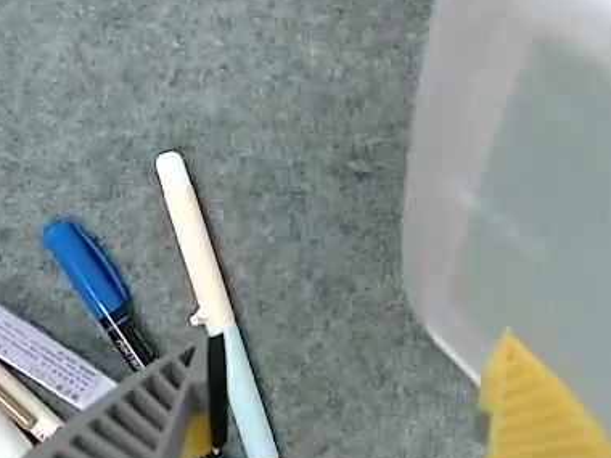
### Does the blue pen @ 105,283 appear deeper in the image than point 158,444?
Yes.

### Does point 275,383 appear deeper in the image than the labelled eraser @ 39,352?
Yes.

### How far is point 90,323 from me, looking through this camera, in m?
Around 0.275 m.

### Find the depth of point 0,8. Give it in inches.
Around 11.0 in.

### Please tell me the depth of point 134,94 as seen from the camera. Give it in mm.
Around 290 mm.

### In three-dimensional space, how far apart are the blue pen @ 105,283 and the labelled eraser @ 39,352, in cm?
Around 3.4 cm.

